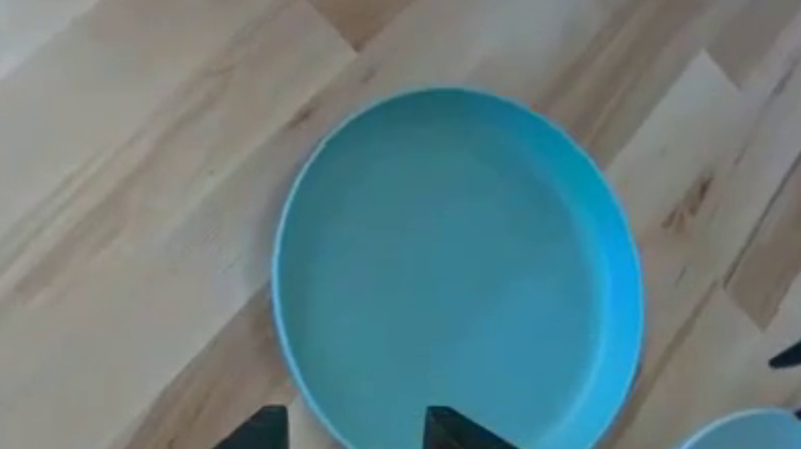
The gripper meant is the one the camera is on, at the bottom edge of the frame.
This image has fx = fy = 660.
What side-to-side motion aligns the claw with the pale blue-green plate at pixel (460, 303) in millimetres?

right: 64 mm

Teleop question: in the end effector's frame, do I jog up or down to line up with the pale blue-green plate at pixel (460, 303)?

down

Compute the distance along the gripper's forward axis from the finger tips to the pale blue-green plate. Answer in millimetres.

205 mm

